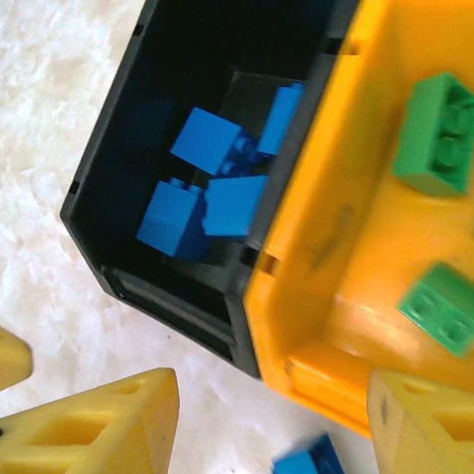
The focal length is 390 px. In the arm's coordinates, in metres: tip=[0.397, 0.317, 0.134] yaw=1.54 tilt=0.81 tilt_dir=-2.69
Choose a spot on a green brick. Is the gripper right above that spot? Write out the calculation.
Green brick: pixel (434, 162)
Where the gripper would land: (363, 363)
Error right in the image ≈ 0.039 m
Error up in the image ≈ 0.089 m
Image right, in the arm's axes = (cos(yaw), sin(yaw)) = (cos(1.54), sin(1.54)) = (0.031, 1.000)
Image up, in the arm's axes = (-sin(yaw), cos(yaw)) = (-1.000, 0.031)
Move = error right × image right + error up × image up = 0.039 × (0.031, 1.000) + 0.089 × (-1.000, 0.031) = (-0.088, 0.042) m
Target = tip + move = (0.397, 0.317) + (-0.088, 0.042) = (0.309, 0.359) m
Length of the move = √((-0.088)² + 0.042²) = 0.098 m
Lined up (within 0.02 m)? 0.098 ≥ 0.02, so no
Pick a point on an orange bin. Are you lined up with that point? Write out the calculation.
Orange bin: pixel (355, 236)
Where the gripper would land: (363, 363)
Error right in the image ≈ -0.003 m
Error up in the image ≈ 0.063 m
Image right, in the arm's axes = (cos(yaw), sin(yaw)) = (cos(1.54), sin(1.54)) = (0.031, 1.000)
Image up, in the arm's axes = (-sin(yaw), cos(yaw)) = (-1.000, 0.031)
Move = error right × image right + error up × image up = -0.003 × (0.031, 1.000) + 0.063 × (-1.000, 0.031) = (-0.063, -0.001) m
Target = tip + move = (0.397, 0.317) + (-0.063, -0.001) = (0.334, 0.316) m
Length of the move = √((-0.063)² + (-0.001)²) = 0.063 m
Lined up (within 0.02 m)? 0.063 ≥ 0.02, so no
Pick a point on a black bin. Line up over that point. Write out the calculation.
Black bin: pixel (218, 56)
Where the gripper would land: (363, 363)
Error right in the image ≈ -0.081 m
Error up in the image ≈ 0.189 m
Image right, in the arm's axes = (cos(yaw), sin(yaw)) = (cos(1.54), sin(1.54)) = (0.031, 1.000)
Image up, in the arm's axes = (-sin(yaw), cos(yaw)) = (-1.000, 0.031)
Move = error right × image right + error up × image up = -0.081 × (0.031, 1.000) + 0.189 × (-1.000, 0.031) = (-0.192, -0.075) m
Target = tip + move = (0.397, 0.317) + (-0.192, -0.075) = (0.205, 0.242) m
Length of the move = √((-0.192)² + (-0.075)²) = 0.206 m
Lined up before moving (within 0.02 m)? 0.206 ≥ 0.02, so no
